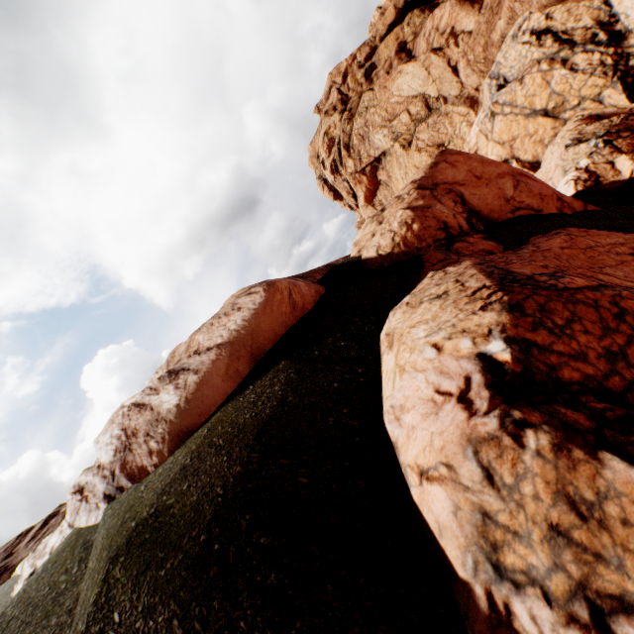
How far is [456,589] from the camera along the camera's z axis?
8.12 ft

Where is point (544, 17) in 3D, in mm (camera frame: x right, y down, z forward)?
(14041, -18507, 19578)

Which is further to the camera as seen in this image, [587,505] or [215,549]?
[215,549]

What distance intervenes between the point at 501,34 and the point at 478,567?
1321 inches

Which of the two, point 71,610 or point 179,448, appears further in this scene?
point 179,448

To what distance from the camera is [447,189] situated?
876 centimetres

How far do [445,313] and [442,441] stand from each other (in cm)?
152

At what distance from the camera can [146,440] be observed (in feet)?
17.9

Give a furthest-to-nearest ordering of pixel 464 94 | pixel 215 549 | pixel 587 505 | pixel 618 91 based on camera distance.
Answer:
pixel 464 94
pixel 618 91
pixel 215 549
pixel 587 505

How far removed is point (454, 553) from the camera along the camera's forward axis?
2527 mm

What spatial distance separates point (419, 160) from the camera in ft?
107

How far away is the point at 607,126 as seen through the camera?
13812mm

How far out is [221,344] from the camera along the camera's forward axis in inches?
251

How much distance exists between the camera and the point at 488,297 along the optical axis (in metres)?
3.32

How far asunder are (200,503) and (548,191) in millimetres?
11167

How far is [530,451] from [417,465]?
1.02m

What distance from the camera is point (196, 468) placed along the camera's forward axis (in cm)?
430

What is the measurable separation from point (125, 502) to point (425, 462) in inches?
173

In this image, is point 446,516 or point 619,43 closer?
point 446,516

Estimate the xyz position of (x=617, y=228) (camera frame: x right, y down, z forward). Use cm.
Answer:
(690, -204, 728)

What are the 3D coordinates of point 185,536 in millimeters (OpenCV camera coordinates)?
(-1423, 2379, 3438)

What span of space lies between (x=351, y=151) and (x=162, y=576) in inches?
1676

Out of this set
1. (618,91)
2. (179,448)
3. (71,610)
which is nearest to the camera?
(71,610)
